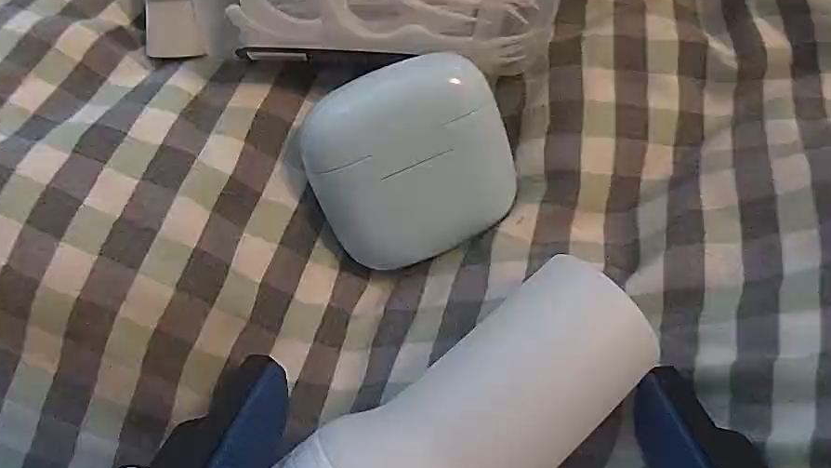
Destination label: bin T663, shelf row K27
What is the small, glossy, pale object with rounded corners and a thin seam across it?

It looks like a case for wireless earbuds.

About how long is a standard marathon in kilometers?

About 42 kilometers

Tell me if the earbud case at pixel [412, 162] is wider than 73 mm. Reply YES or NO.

NO

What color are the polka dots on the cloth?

There are no polka dots; the cloth is checkered.

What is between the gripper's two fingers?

A smooth white cylindrical object, which looks like a bottle or tube, is between them.

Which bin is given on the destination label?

T663

